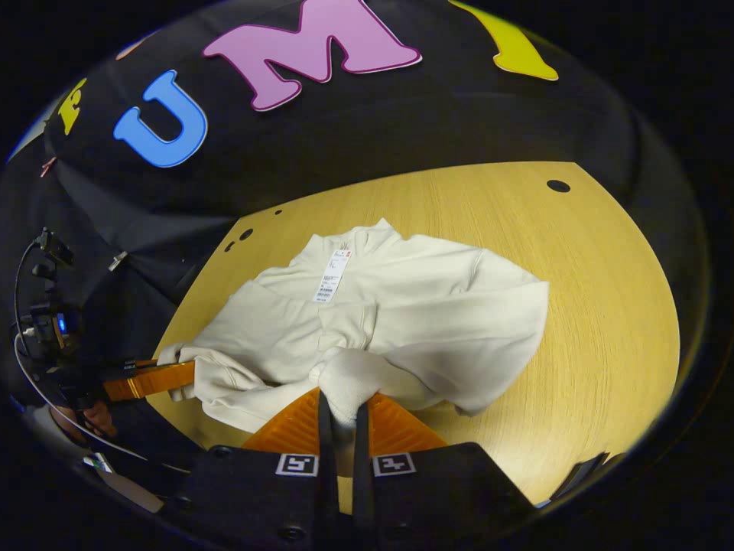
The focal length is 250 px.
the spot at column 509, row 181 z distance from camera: 425 millimetres.
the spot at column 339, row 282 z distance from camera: 405 millimetres.
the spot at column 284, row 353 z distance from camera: 326 millimetres.
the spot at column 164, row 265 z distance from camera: 620 millimetres.
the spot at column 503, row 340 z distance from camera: 232 millimetres.
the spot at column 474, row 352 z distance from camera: 232 millimetres.
